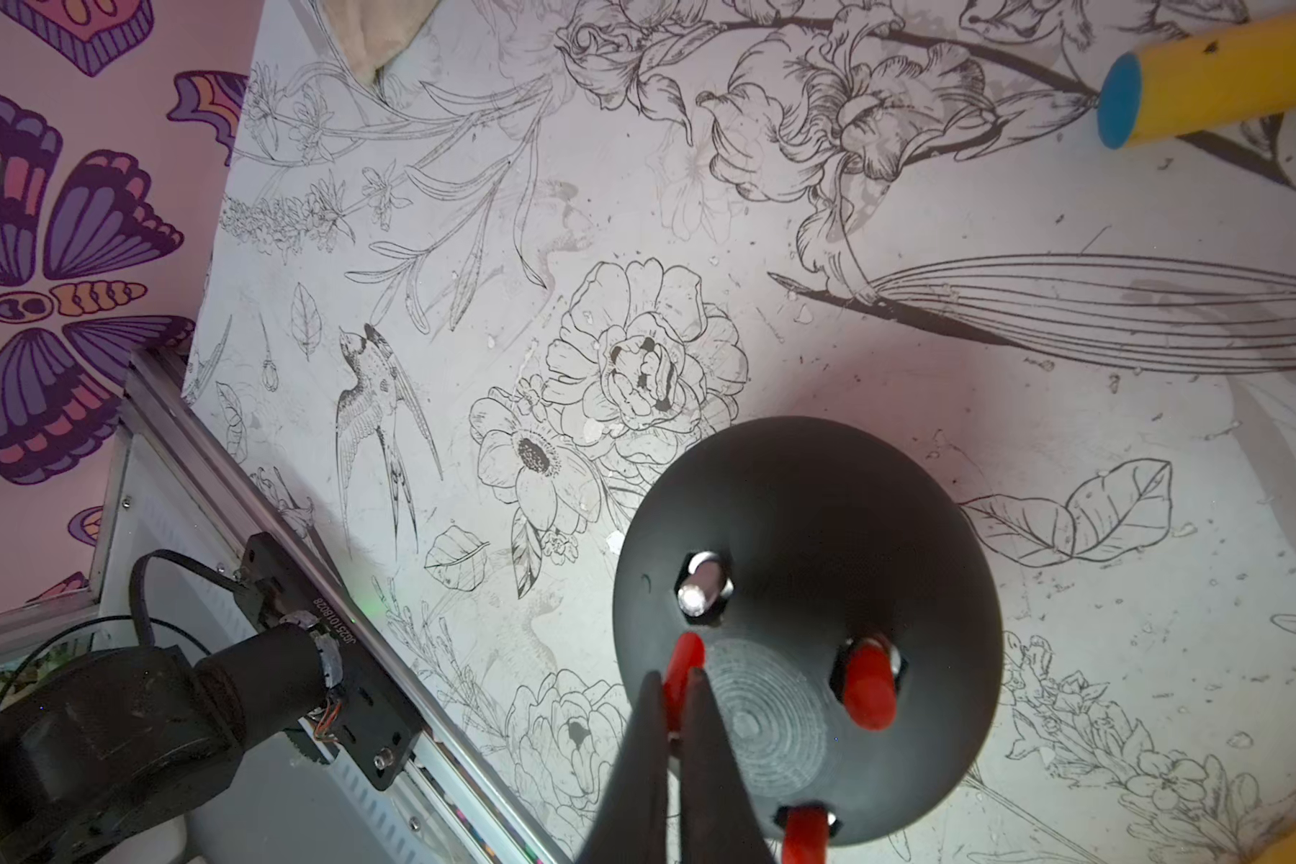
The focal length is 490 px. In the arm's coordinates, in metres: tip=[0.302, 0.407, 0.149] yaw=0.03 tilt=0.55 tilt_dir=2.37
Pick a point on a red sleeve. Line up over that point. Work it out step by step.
Red sleeve: pixel (682, 662)
Going straight down, the gripper lands at: (709, 647)
Offset right in the image: about 0.000 m
Offset up in the image: about 0.006 m (measured in the arm's xy plane; from this camera angle, the point appears below the landing spot)
Image right, in the arm's axes = (cos(yaw), sin(yaw)) = (cos(0.03), sin(0.03)) = (1.000, 0.030)
Image up, in the arm's axes = (-sin(yaw), cos(yaw)) = (-0.030, 1.000)
Move = offset right * image right + offset up * image up = 0.000 * (1.000, 0.030) + 0.006 * (-0.030, 1.000) = (0.000, 0.006) m
Goal = tip + move = (0.302, 0.407) + (0.000, 0.006) = (0.302, 0.413) m
Distance to move = sqrt(0.000^2 + 0.006^2) = 0.006 m
Lined up before moving (within 0.02 m)? 0.006 < 0.02, so yes
